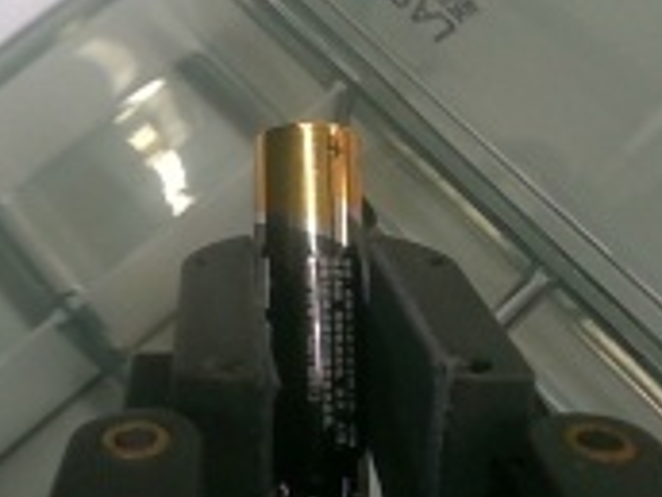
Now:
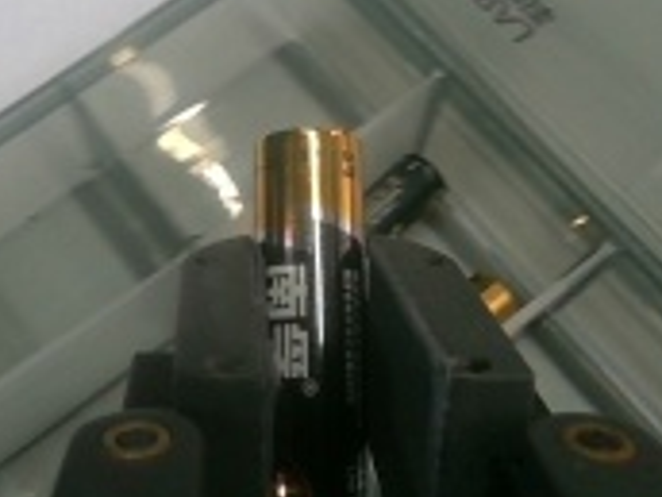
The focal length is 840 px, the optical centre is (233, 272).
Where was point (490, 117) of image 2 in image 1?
[404, 130]
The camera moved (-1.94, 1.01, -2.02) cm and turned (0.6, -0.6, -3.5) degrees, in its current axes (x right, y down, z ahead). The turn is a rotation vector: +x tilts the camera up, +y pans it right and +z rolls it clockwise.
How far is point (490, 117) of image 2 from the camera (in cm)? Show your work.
Same point in image 1: (404, 130)
Lens distortion: small
Corrected for the turn = (404, 130) rotated by (-0.6, 0.6, 3.5) degrees = (421, 150)
Disparity in x = 421 - 490 = -69 px
Pixels from centre = 421 - 233 = 188 px
Depth = (focal length · move right - pixels from centre · move ahead) / disparity = (840 · (-1.94) - 188 · (-2.02)) / (-69) = (-1629.6 - (-379.76)) / (-69) = -1249.84 / (-69) = 18.1 cm
